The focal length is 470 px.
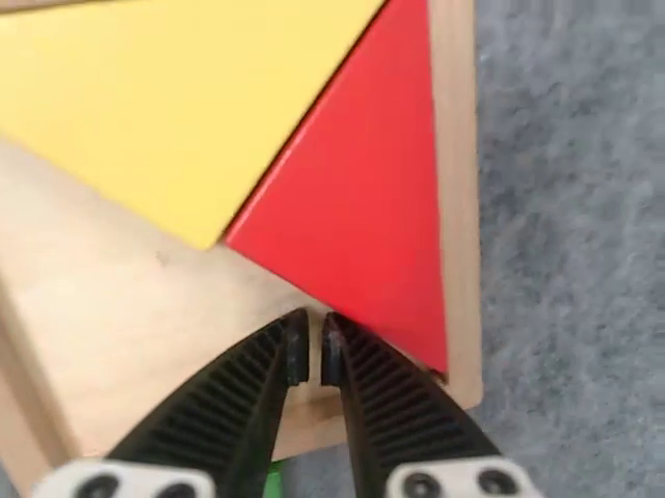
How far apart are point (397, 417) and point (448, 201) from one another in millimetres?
53

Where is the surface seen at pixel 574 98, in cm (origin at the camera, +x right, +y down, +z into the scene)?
(5.7, -3.7, 11.6)

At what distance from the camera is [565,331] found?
140 millimetres

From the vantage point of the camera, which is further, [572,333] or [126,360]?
[572,333]

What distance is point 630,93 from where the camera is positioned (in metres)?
0.119

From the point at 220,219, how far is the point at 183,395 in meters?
0.037

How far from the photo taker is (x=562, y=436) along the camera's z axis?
154 millimetres

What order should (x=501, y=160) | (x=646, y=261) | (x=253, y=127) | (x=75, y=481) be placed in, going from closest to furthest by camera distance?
(x=75, y=481) < (x=253, y=127) < (x=501, y=160) < (x=646, y=261)

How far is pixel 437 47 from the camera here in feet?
0.337

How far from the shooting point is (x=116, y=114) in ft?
0.296

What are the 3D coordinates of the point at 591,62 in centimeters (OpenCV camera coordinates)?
(6.0, -4.5, 11.4)

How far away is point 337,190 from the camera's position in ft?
0.356

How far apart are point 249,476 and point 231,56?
3.16 inches

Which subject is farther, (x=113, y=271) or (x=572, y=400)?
(x=572, y=400)

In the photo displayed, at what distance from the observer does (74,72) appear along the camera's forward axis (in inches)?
3.40

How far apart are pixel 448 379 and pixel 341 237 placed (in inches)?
2.14

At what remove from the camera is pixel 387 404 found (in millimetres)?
93

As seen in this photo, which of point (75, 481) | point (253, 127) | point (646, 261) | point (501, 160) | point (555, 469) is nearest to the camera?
point (75, 481)

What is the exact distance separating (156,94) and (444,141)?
6.3 centimetres

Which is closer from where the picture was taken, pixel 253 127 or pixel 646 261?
pixel 253 127

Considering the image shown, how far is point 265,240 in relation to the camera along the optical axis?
0.352 feet

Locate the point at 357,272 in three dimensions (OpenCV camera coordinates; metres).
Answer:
(0.004, 0.006, 0.117)

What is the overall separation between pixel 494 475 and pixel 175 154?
0.271 feet
